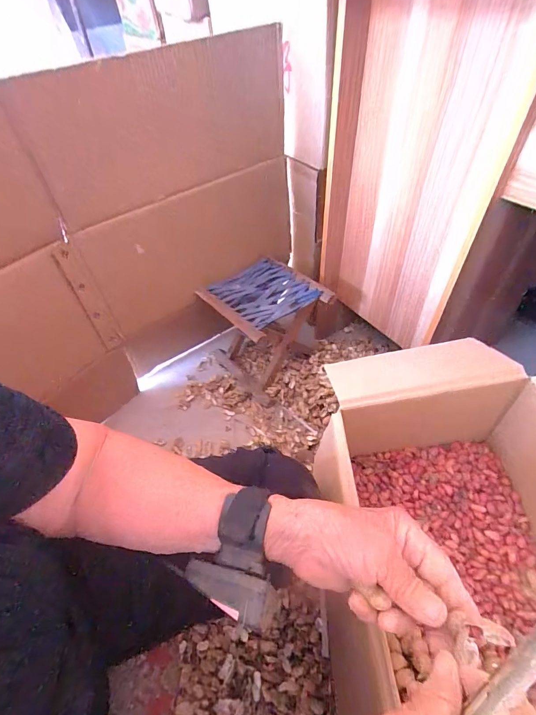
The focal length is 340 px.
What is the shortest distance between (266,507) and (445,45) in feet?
2.21

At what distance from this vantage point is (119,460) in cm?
26.9

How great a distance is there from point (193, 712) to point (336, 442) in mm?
489

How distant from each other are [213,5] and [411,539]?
1326 mm

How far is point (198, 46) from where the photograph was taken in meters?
0.72

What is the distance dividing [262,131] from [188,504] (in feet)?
3.35

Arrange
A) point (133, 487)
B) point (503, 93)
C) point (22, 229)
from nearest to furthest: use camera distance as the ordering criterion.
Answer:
1. point (133, 487)
2. point (503, 93)
3. point (22, 229)

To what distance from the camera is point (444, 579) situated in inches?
8.55

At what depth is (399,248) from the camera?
762 mm

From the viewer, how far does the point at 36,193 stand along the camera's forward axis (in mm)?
608

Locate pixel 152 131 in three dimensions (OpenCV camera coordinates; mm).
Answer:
(-230, -434, 724)

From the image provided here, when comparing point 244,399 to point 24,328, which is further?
point 244,399

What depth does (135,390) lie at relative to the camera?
3.214ft

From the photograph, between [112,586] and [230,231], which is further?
[230,231]

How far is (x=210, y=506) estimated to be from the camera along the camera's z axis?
24.8cm

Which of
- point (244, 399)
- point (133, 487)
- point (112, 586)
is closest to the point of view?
point (133, 487)

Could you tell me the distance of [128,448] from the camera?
283 millimetres

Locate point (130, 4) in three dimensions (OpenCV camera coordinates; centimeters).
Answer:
(-52.4, -130.5, 143.8)

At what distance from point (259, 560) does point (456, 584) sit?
0.13 m

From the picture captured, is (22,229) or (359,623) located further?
(22,229)

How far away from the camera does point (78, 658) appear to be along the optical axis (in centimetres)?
26.2

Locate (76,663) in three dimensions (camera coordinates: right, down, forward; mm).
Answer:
(-164, 263, 259)

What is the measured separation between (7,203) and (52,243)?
0.08 m
